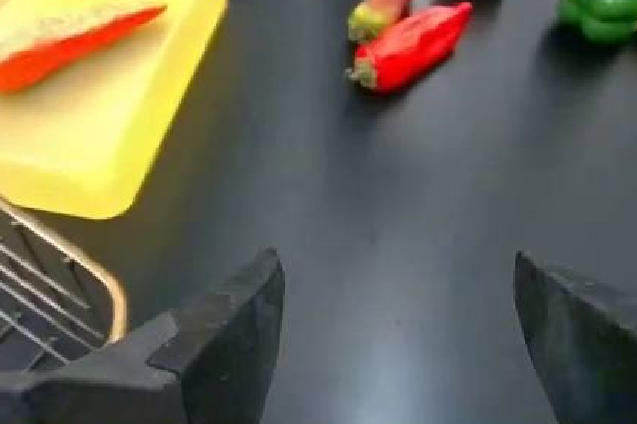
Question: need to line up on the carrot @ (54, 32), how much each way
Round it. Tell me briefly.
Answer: 23 cm left and 4 cm up.

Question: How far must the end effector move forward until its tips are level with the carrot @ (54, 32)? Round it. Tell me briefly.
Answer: 27 cm or so.

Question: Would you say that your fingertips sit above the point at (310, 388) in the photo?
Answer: Yes.

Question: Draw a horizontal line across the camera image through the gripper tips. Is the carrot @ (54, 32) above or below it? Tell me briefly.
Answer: In the camera image, the carrot @ (54, 32) is above the gripper tips.

